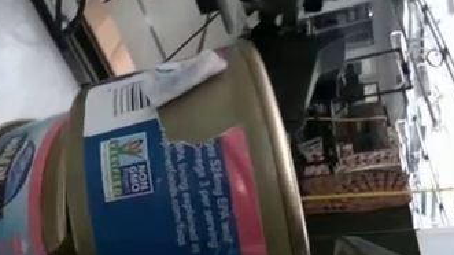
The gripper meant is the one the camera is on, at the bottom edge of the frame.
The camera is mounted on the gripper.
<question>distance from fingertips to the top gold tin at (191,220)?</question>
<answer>about 2.3 cm</answer>
